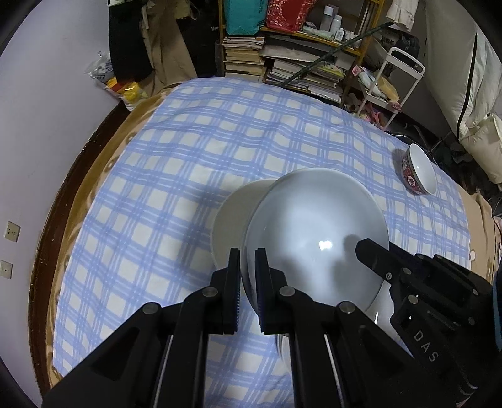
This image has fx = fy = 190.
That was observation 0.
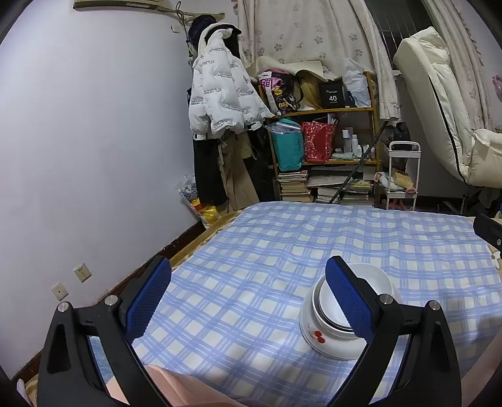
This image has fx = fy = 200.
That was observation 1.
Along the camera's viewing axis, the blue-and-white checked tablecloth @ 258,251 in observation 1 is 51.2 cm out.
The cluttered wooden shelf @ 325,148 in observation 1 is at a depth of 111.6 cm.
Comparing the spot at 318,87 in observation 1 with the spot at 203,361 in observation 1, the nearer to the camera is the spot at 203,361 in observation 1.
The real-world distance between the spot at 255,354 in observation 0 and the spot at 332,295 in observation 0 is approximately 14.8 cm.
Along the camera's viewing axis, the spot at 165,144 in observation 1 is 121.2 cm out.
